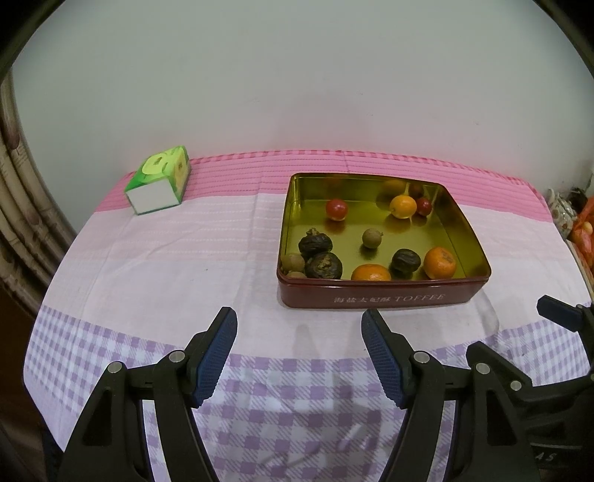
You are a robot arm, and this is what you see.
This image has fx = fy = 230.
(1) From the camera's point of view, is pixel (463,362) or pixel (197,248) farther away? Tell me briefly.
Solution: pixel (197,248)
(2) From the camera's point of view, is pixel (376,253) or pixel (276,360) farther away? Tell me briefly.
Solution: pixel (376,253)
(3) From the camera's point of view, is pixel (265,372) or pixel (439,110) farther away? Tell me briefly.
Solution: pixel (439,110)
